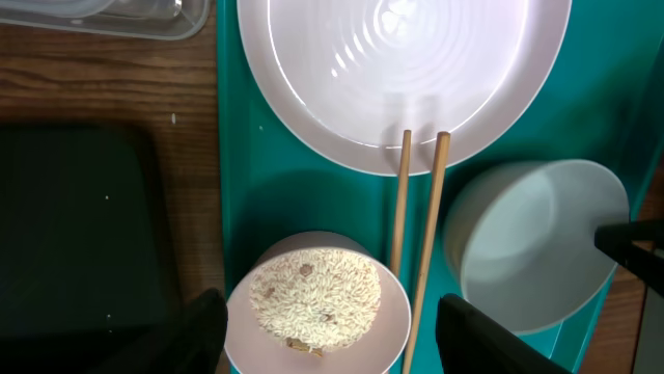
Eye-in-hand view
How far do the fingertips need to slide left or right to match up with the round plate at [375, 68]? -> right: 0.026 meters
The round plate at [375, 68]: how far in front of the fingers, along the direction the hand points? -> approximately 0.146 meters
